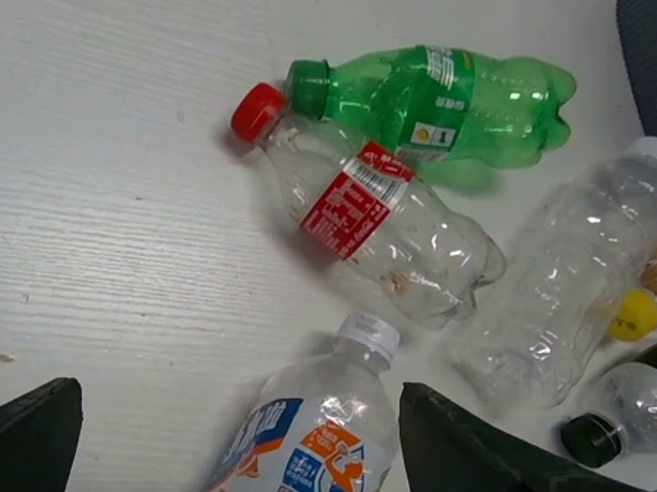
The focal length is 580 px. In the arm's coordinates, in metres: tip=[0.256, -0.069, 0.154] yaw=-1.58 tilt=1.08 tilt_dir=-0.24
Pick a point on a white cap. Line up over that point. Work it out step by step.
White cap: pixel (368, 330)
Going straight down, the gripper lands at: (136, 400)
Gap right in the picture ≈ 0.102 m
Gap up in the picture ≈ 0.034 m
Picture right, in the arm's axes = (cos(yaw), sin(yaw)) = (cos(-1.58), sin(-1.58)) = (-0.009, -1.000)
Picture up, in the arm's axes = (-sin(yaw), cos(yaw)) = (1.000, -0.009)
Move = gap right * picture right + gap up * picture up = 0.102 * (-0.009, -1.000) + 0.034 * (1.000, -0.009) = (0.033, -0.102) m
Goal = tip + move = (0.256, -0.069) + (0.033, -0.102) = (0.289, -0.171) m
Distance to move = sqrt(0.033^2 + (-0.102)^2) = 0.107 m
Lined up before the move (within 0.02 m)? 0.107 >= 0.02, so no
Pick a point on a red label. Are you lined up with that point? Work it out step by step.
Red label: pixel (368, 189)
Going straight down, the gripper lands at: (136, 400)
Gap right in the picture ≈ 0.094 m
Gap up in the picture ≈ 0.098 m
Picture right, in the arm's axes = (cos(yaw), sin(yaw)) = (cos(-1.58), sin(-1.58)) = (-0.009, -1.000)
Picture up, in the arm's axes = (-sin(yaw), cos(yaw)) = (1.000, -0.009)
Move = gap right * picture right + gap up * picture up = 0.094 * (-0.009, -1.000) + 0.098 * (1.000, -0.009) = (0.097, -0.095) m
Goal = tip + move = (0.256, -0.069) + (0.097, -0.095) = (0.353, -0.164) m
Distance to move = sqrt(0.097^2 + (-0.095)^2) = 0.136 m
Lined up (within 0.02 m)? 0.136 >= 0.02, so no
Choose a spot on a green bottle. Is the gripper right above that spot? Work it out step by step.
Green bottle: pixel (433, 103)
Going straight down, the gripper lands at: (136, 400)
Gap right in the picture ≈ 0.140 m
Gap up in the picture ≈ 0.155 m
Picture right, in the arm's axes = (cos(yaw), sin(yaw)) = (cos(-1.58), sin(-1.58)) = (-0.009, -1.000)
Picture up, in the arm's axes = (-sin(yaw), cos(yaw)) = (1.000, -0.009)
Move = gap right * picture right + gap up * picture up = 0.140 * (-0.009, -1.000) + 0.155 * (1.000, -0.009) = (0.154, -0.141) m
Goal = tip + move = (0.256, -0.069) + (0.154, -0.141) = (0.410, -0.210) m
Distance to move = sqrt(0.154^2 + (-0.141)^2) = 0.209 m
Lined up (within 0.02 m)? 0.209 >= 0.02, so no
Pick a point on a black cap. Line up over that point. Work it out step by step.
Black cap: pixel (588, 438)
Going straight down, the gripper lands at: (136, 400)
Gap right in the picture ≈ 0.273 m
Gap up in the picture ≈ -0.021 m
Picture right, in the arm's axes = (cos(yaw), sin(yaw)) = (cos(-1.58), sin(-1.58)) = (-0.009, -1.000)
Picture up, in the arm's axes = (-sin(yaw), cos(yaw)) = (1.000, -0.009)
Move = gap right * picture right + gap up * picture up = 0.273 * (-0.009, -1.000) + (-0.021) * (1.000, -0.009) = (-0.023, -0.273) m
Goal = tip + move = (0.256, -0.069) + (-0.023, -0.273) = (0.233, -0.342) m
Distance to move = sqrt((-0.023)^2 + (-0.273)^2) = 0.274 m
Lined up before the move (within 0.02 m)? 0.274 >= 0.02, so no
